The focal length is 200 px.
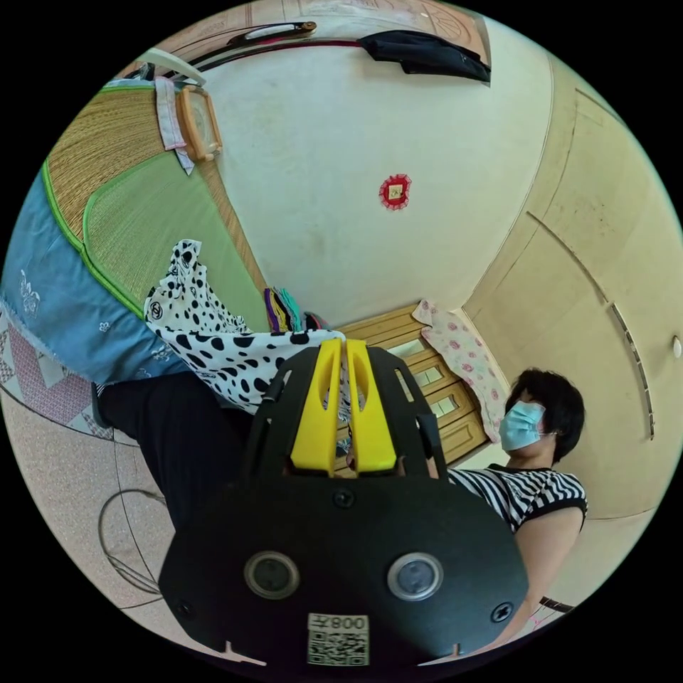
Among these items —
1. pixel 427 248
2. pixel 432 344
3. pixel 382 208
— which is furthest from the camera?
pixel 432 344

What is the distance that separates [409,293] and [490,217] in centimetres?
122.0

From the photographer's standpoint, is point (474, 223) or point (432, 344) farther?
point (432, 344)

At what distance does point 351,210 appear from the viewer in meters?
1.163

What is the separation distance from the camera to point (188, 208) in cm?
42.4

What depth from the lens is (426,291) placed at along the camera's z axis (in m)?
2.198

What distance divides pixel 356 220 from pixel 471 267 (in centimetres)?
158.2

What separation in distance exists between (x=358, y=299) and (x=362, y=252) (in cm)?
62.0

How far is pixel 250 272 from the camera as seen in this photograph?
3.416ft

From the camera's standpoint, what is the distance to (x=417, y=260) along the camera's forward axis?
1.724 m

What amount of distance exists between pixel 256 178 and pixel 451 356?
2327 millimetres

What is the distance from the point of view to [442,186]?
106.8 centimetres

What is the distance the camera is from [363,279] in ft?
5.920

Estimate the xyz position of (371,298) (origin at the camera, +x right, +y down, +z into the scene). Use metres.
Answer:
(0.304, -0.521, 2.097)

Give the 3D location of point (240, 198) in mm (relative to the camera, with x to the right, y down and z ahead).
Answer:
(-601, -877, 891)

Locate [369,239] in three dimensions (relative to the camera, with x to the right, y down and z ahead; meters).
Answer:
(0.208, -0.833, 1.413)

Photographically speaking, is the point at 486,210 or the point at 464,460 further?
the point at 464,460

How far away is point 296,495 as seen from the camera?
0.156 feet

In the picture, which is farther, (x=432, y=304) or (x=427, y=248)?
(x=432, y=304)

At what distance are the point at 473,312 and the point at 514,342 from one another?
30.05 inches

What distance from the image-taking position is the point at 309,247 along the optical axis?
136.4 cm

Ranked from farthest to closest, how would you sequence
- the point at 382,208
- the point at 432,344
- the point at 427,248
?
the point at 432,344, the point at 427,248, the point at 382,208

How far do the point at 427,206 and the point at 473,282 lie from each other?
1.521 m
